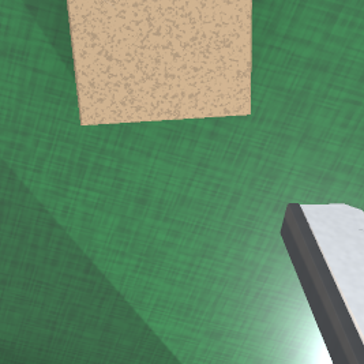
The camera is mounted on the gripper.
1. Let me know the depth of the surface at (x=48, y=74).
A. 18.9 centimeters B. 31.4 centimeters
B
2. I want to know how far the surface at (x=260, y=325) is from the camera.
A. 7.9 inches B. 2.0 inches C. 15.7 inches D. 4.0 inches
C
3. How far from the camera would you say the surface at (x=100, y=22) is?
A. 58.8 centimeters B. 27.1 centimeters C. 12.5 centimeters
B
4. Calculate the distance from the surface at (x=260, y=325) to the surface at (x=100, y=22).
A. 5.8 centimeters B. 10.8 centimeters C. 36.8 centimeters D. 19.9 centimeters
D
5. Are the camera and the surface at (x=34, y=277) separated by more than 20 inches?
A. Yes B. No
B
